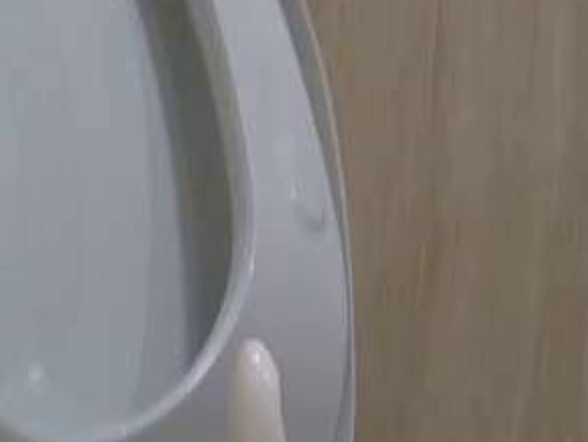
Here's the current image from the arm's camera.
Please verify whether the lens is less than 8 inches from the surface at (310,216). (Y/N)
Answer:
N
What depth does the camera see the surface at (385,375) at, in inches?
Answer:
29.0
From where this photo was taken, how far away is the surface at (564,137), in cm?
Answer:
67.3
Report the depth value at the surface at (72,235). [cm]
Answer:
34.8
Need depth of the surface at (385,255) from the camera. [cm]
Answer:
77.0
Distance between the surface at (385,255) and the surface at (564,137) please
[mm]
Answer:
205
